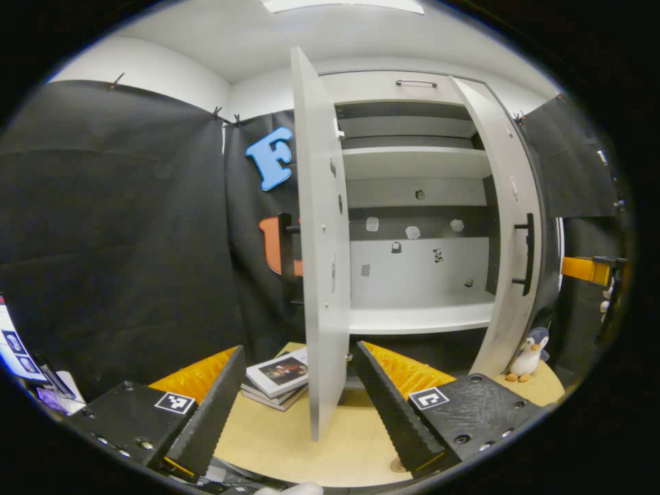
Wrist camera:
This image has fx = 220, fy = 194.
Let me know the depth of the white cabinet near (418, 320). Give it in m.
Its depth is about 0.459 m.
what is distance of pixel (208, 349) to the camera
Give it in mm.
815 mm, roughly.
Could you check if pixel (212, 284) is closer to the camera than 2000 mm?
Yes.
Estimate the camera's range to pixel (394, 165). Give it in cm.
Close to 51.7 cm.
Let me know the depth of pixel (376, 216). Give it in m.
Depth: 0.667 m.
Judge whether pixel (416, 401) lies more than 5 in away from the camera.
No.
